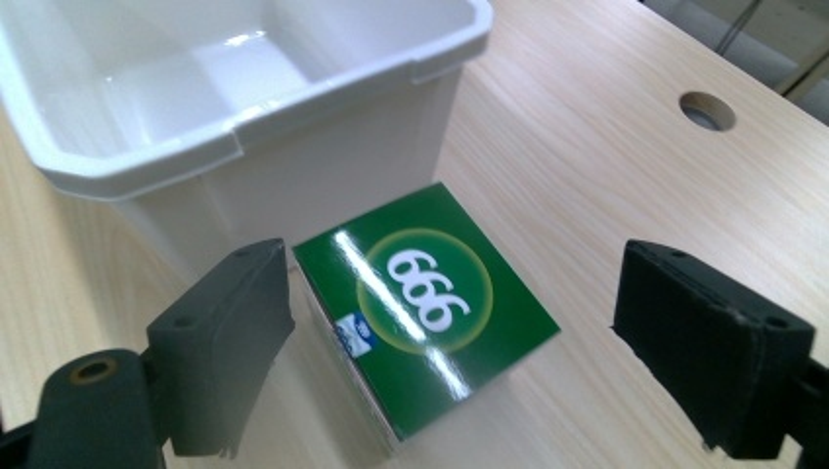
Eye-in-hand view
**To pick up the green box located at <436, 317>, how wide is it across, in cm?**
My estimate is 7.4 cm.

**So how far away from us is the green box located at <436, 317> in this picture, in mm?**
Roughly 160 mm from the viewpoint.

